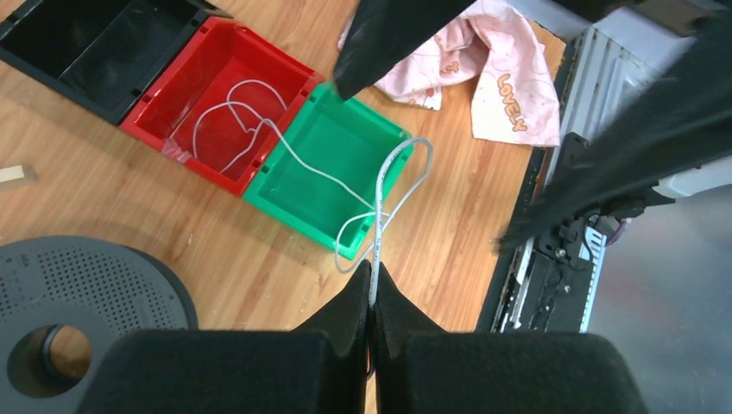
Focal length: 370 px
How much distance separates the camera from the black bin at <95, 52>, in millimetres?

~398 mm

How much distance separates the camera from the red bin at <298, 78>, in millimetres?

~422 mm

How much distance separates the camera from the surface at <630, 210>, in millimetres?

~443 mm

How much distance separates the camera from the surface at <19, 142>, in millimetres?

~367 mm

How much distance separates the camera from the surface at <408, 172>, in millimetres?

~485 mm

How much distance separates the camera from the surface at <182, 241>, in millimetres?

~395 mm

